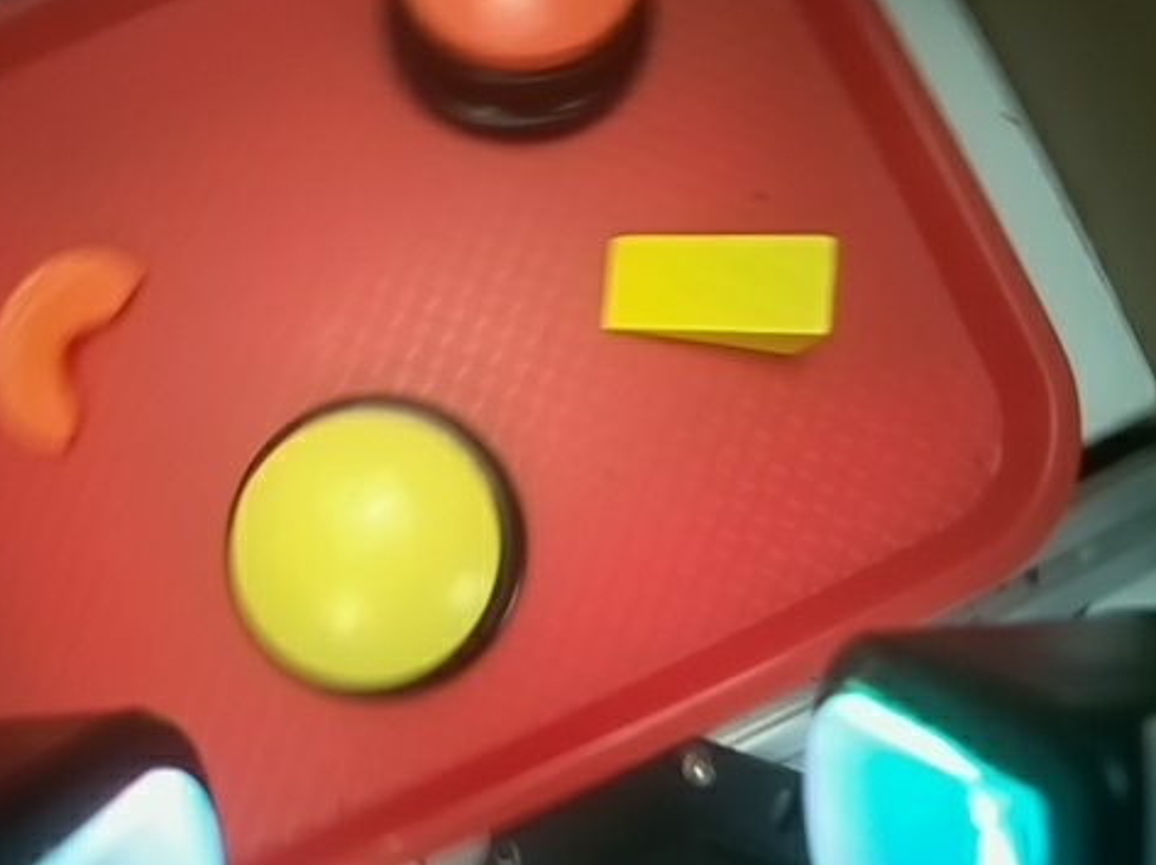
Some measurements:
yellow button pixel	(372, 548)
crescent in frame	YES
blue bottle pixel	not in this picture
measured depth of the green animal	not in this picture
